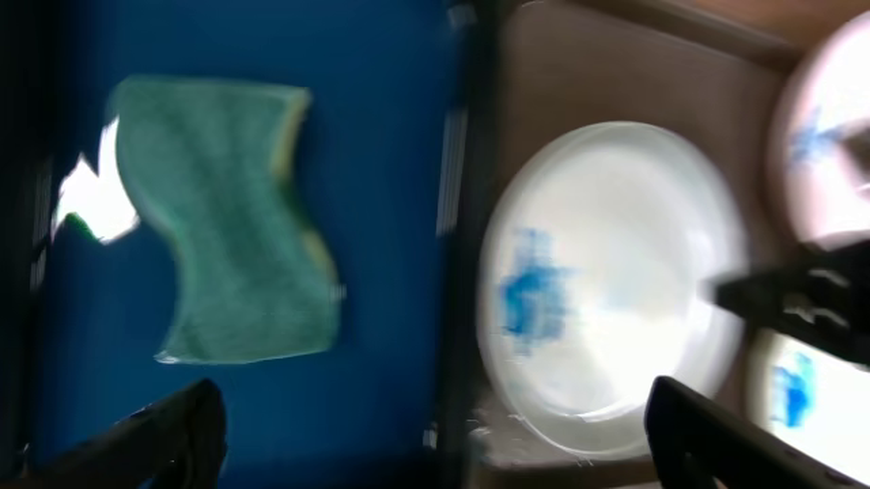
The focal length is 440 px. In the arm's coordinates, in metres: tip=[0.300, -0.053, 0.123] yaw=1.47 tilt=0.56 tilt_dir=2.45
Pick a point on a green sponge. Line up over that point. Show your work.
Green sponge: pixel (207, 129)
Spot straight below the gripper: (346, 313)
Offset right in the picture: about -0.059 m
Offset up in the picture: about 0.077 m
Picture right, in the arm's axes = (cos(yaw), sin(yaw)) = (cos(1.47), sin(1.47)) = (0.101, 0.995)
Picture up, in the arm's axes = (-sin(yaw), cos(yaw)) = (-0.995, 0.101)
Move = offset right * picture right + offset up * picture up = -0.059 * (0.101, 0.995) + 0.077 * (-0.995, 0.101) = (-0.083, -0.051) m
Goal = tip + move = (0.300, -0.053) + (-0.083, -0.051) = (0.217, -0.104) m
Distance to move = sqrt((-0.083)^2 + (-0.051)^2) = 0.097 m
Already lined up (within 0.02 m)? 0.097 >= 0.02, so no
